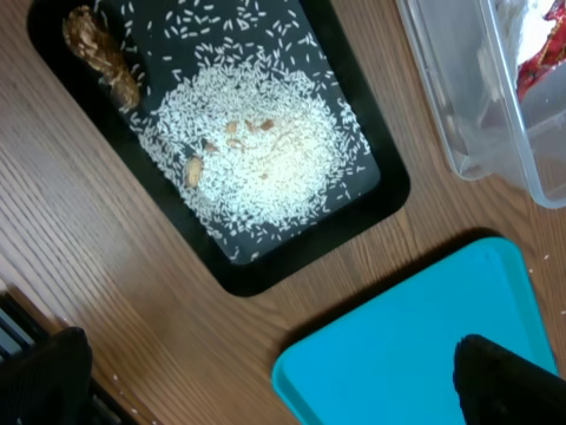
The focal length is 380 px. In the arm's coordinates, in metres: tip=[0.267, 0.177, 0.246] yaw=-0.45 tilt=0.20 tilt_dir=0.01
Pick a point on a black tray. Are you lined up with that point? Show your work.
Black tray: at (248, 279)
Spot straight below the gripper: (222, 149)
Error right in the picture: about 0.018 m
Error up in the picture: about -0.123 m
Picture right, in the arm's axes = (cos(yaw), sin(yaw)) = (cos(-0.45), sin(-0.45)) = (0.900, -0.435)
Picture up, in the arm's axes = (-sin(yaw), cos(yaw)) = (0.435, 0.900)
Move = error right * picture right + error up * picture up = 0.018 * (0.900, -0.435) + (-0.123) * (0.435, 0.900) = (-0.037, -0.119) m
Goal = tip + move = (0.267, 0.177) + (-0.037, -0.119) = (0.230, 0.058) m
Length of the move = sqrt((-0.037)^2 + (-0.119)^2) = 0.125 m
Lined up (within 0.02 m)? 0.125 >= 0.02, so no
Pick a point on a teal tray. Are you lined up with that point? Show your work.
Teal tray: at (363, 373)
Spot straight below the gripper: (222, 149)
Error right in the picture: about 0.155 m
Error up in the picture: about -0.272 m
Picture right, in the arm's axes = (cos(yaw), sin(yaw)) = (cos(-0.45), sin(-0.45)) = (0.900, -0.435)
Picture up, in the arm's axes = (-sin(yaw), cos(yaw)) = (0.435, 0.900)
Move = error right * picture right + error up * picture up = 0.155 * (0.900, -0.435) + (-0.272) * (0.435, 0.900) = (0.021, -0.312) m
Goal = tip + move = (0.267, 0.177) + (0.021, -0.312) = (0.288, -0.135) m
Length of the move = sqrt(0.021^2 + (-0.312)^2) = 0.313 m
Lined up (within 0.02 m)? 0.313 >= 0.02, so no
